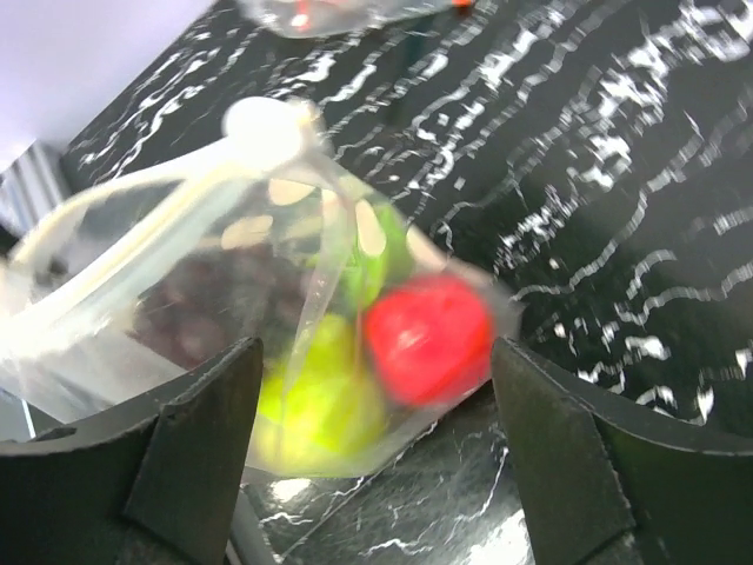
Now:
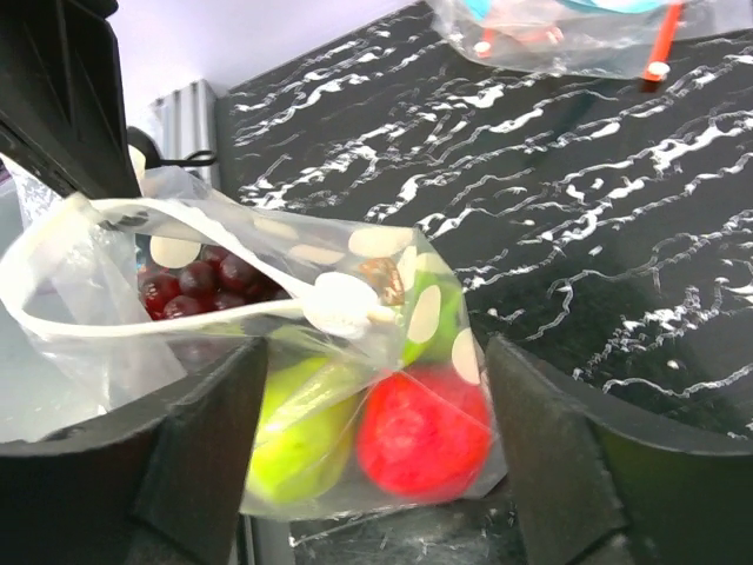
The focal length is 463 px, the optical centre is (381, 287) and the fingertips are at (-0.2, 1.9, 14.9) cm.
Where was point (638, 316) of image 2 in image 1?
[512, 230]
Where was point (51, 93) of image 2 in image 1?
out of view
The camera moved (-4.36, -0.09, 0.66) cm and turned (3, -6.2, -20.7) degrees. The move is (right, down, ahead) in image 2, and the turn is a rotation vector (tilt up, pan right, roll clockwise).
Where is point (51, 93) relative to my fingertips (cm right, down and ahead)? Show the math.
In image 1: out of view, so can't triangulate
Depth ~ 15.9 cm
Right of the camera ~ -11.5 cm
Down from the camera ~ -6.8 cm
From the fingertips = (right, down, depth) - fingertips = (-11.5, -6.8, 15.9) - (-0.2, 1.9, 14.9) = (-11.3, -8.7, 1.0) cm
Between the fingers? no
